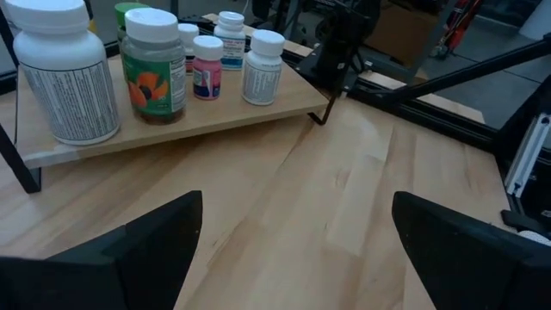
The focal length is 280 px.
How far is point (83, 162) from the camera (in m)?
0.326
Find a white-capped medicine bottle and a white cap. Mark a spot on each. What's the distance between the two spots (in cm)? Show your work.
White-capped medicine bottle: at (263, 57), depth ≈ 36.8 cm
White cap: at (151, 24), depth ≈ 25.9 cm
Offset across the image ≈ 9.9 cm
Depth offset = 36.8 - 25.9 = 10.9 cm
Distance = sqrt(offset across the image^2 + depth offset^2) = sqrt(9.9^2 + 10.9^2) = 14.7 cm
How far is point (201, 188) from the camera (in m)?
0.335
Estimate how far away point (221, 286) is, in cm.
25.8
